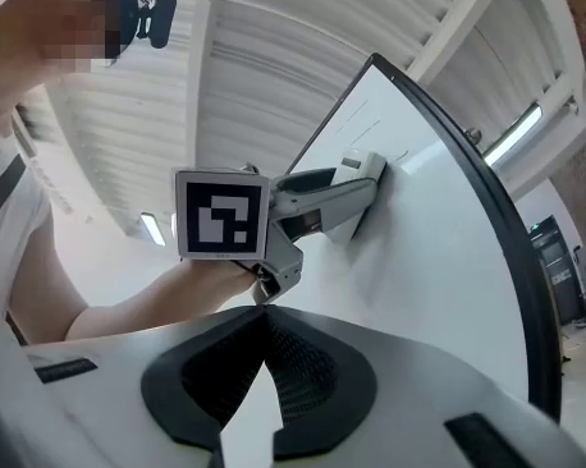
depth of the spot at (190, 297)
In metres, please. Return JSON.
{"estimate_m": 0.160}

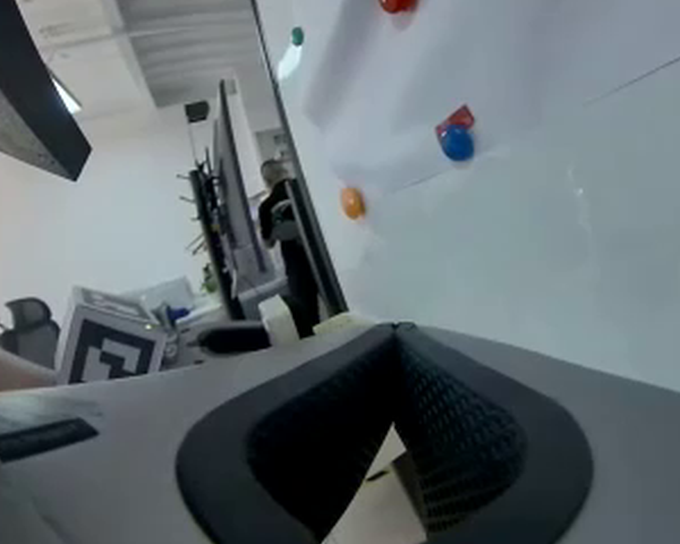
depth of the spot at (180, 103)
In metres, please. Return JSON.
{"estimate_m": 3.129}

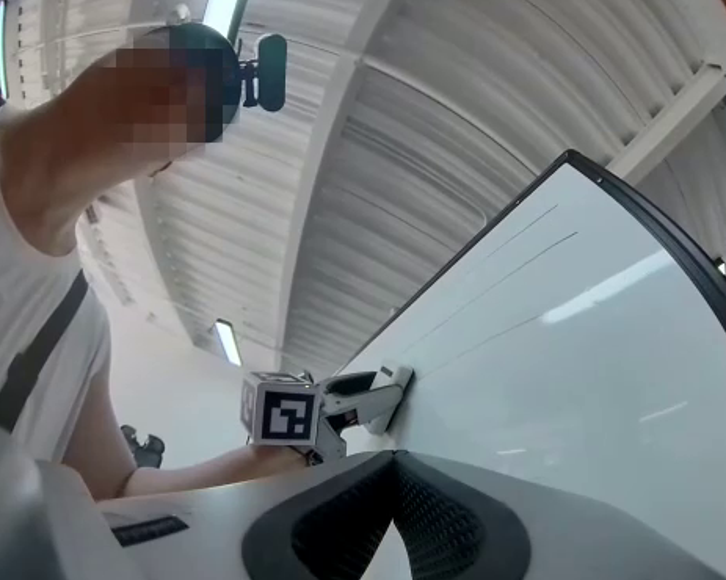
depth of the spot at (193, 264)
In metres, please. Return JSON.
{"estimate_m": 2.624}

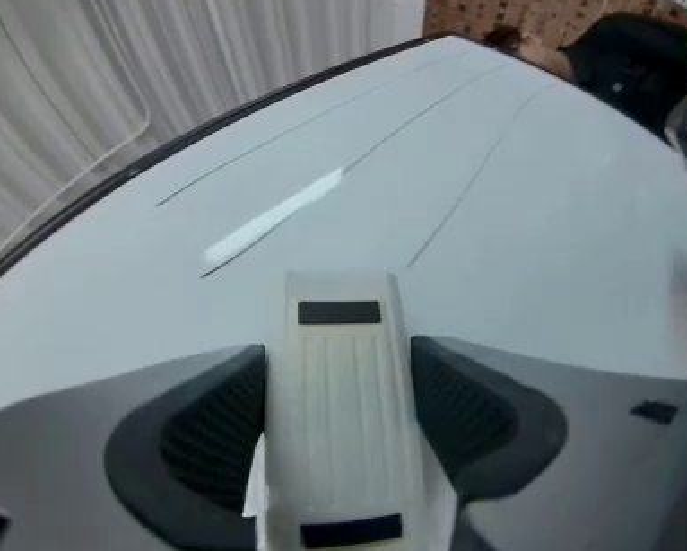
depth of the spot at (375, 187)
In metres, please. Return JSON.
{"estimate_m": 0.196}

